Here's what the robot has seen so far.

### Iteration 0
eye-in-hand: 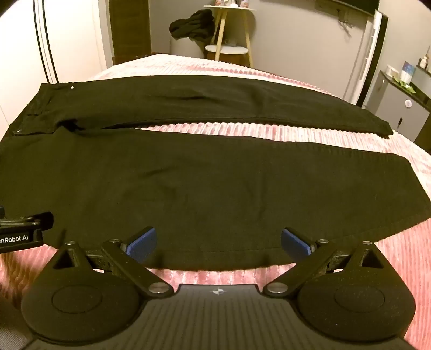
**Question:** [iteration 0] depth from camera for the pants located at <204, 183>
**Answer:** 26.3 centimeters

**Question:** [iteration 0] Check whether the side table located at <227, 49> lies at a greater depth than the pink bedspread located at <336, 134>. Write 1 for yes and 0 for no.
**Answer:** 1


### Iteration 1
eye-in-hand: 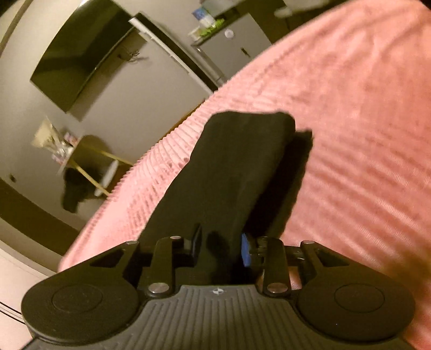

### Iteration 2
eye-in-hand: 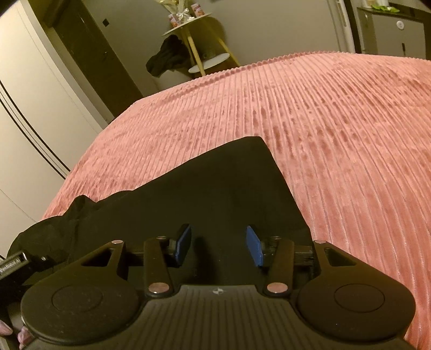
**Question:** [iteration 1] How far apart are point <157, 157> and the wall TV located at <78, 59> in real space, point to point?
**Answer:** 159.6 centimeters

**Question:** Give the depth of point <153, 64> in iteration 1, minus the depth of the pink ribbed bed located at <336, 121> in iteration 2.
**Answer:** 121.1 centimeters


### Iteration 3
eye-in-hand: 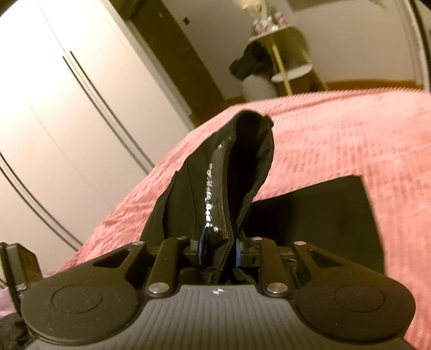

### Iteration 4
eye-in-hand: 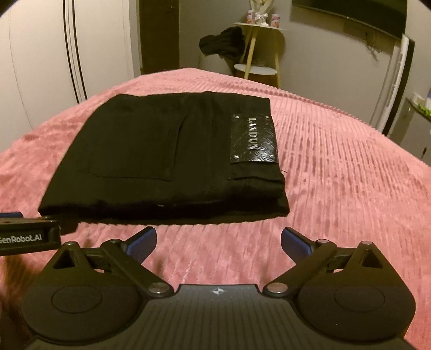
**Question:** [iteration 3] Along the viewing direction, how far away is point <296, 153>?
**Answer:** 37.5 centimeters

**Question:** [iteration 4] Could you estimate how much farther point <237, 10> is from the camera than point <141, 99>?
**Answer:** 122.6 centimeters

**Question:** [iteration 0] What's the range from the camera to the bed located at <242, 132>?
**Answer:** 33.8 centimeters

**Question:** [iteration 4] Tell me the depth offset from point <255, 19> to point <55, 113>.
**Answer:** -23.2 centimeters

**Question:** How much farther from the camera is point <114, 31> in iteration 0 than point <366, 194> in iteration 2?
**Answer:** 201.4 centimeters

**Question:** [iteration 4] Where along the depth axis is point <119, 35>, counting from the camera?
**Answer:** 105.8 centimeters

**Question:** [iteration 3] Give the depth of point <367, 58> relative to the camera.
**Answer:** 110.3 centimeters

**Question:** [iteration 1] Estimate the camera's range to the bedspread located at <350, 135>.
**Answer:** 15.4 centimeters

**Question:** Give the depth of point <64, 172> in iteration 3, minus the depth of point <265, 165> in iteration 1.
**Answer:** 98.7 centimeters

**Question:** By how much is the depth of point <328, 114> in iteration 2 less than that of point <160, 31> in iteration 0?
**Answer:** 180.7 centimeters

